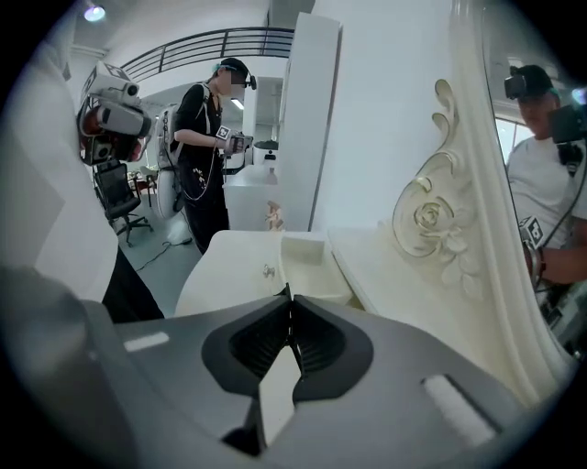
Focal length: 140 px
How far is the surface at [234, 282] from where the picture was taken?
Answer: That's 11 in.
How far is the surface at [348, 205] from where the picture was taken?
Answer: That's 22 in.
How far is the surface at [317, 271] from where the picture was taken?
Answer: That's 11 in.
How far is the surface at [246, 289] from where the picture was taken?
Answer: That's 10 in.
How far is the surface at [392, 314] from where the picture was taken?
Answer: That's 6 in.
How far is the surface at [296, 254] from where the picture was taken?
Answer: That's 12 in.
